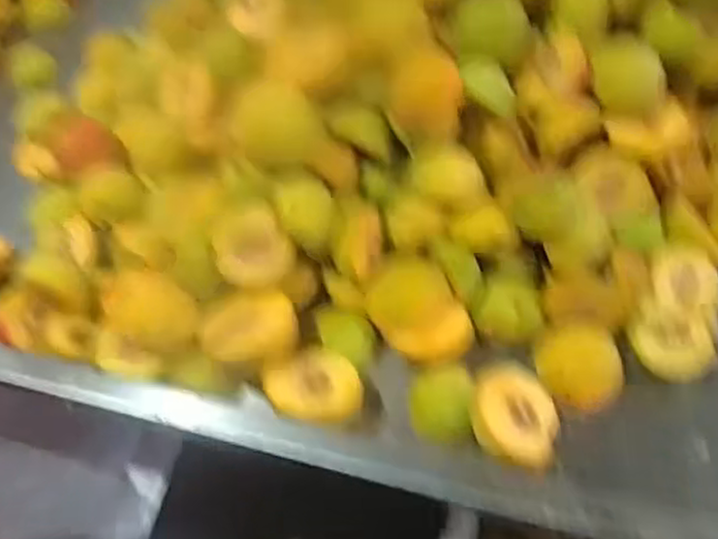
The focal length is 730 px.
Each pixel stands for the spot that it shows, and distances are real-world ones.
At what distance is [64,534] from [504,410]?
16.74 inches

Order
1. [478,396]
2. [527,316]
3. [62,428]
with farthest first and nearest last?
[62,428] → [527,316] → [478,396]

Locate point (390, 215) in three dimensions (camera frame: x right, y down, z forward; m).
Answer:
(0.026, -0.045, 0.604)

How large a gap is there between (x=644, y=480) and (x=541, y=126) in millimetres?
291

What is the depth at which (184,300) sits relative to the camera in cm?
56.8

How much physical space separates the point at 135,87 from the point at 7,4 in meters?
0.360

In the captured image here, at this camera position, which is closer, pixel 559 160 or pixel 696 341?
pixel 696 341

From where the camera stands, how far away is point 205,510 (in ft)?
2.375

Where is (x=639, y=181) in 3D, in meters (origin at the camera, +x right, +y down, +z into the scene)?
(0.233, -0.073, 0.607)

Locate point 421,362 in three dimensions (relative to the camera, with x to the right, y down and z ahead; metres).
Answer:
(0.049, 0.073, 0.573)

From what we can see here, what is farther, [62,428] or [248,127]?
[62,428]

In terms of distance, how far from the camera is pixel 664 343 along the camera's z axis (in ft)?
1.828

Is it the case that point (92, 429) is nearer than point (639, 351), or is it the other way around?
point (639, 351)

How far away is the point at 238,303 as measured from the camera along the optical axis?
22.28 inches

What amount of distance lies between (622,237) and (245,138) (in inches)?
12.62

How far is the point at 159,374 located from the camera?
0.563m

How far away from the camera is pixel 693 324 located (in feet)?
1.835

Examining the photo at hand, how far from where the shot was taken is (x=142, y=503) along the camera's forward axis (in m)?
0.710

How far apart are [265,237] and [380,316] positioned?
111 millimetres

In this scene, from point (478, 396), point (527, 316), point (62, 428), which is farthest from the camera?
point (62, 428)

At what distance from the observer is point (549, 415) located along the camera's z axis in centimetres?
52.8

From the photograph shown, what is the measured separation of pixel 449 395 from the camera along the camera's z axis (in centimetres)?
53.9

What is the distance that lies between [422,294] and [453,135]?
0.422ft
